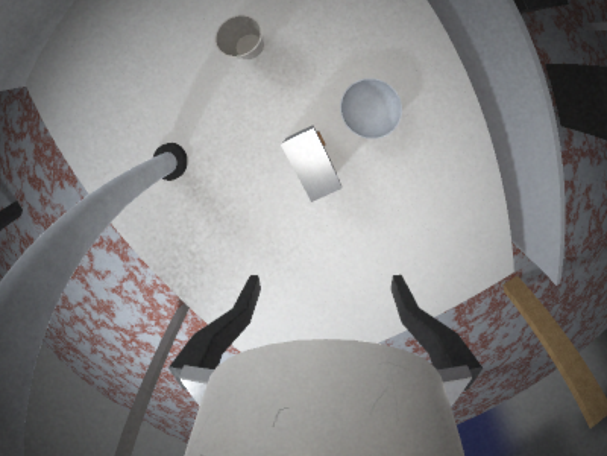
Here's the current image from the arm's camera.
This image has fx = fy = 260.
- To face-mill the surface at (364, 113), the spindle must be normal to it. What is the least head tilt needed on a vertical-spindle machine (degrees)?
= 2
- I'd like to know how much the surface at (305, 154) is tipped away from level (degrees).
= 0
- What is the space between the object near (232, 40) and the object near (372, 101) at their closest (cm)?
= 17.9
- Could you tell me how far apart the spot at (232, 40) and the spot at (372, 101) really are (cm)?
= 31.4
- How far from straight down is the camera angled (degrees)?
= 26
